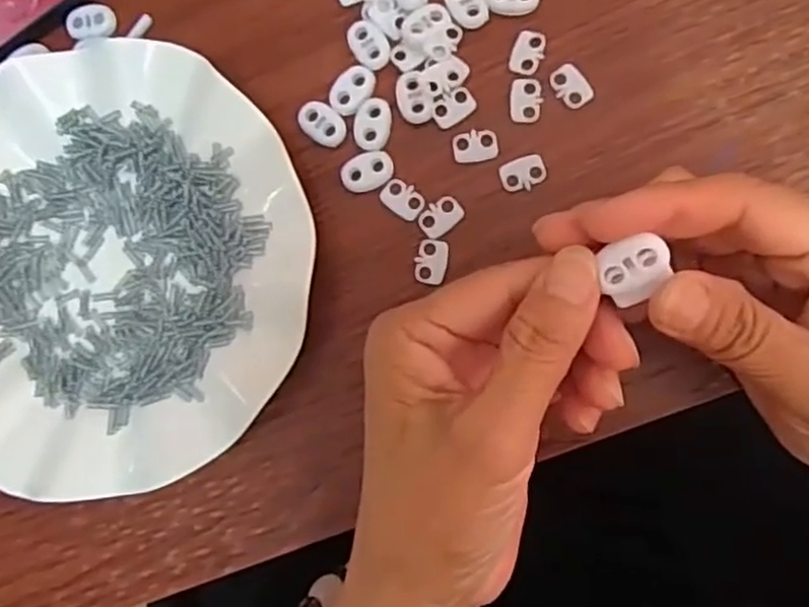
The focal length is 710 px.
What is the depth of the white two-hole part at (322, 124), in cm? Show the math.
Opposite edges: (301, 106), (342, 142)
True size: about 2.4 cm
Apparent size = sqrt((342 - 301)^2 + (142 - 106)^2) = 55 px
Distance = focal length * true size / apparent size = 710 * 2.4 / 55 = 31.0 cm
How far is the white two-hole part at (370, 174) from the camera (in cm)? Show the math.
Opposite edges: (340, 172), (394, 172)
True size: about 2.3 cm
Apparent size = 394 - 340 = 54 px
Distance = focal length * true size / apparent size = 710 * 2.3 / 54 = 30.2 cm
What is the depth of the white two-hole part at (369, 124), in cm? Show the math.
Opposite edges: (372, 97), (372, 151)
True size: about 2.3 cm
Apparent size = 151 - 97 = 54 px
Distance = focal length * true size / apparent size = 710 * 2.3 / 54 = 30.2 cm
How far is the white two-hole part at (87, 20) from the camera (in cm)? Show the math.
Opposite edges: (64, 22), (117, 22)
True size: about 2.4 cm
Apparent size = 117 - 64 = 53 px
Distance = focal length * true size / apparent size = 710 * 2.4 / 53 = 32.2 cm
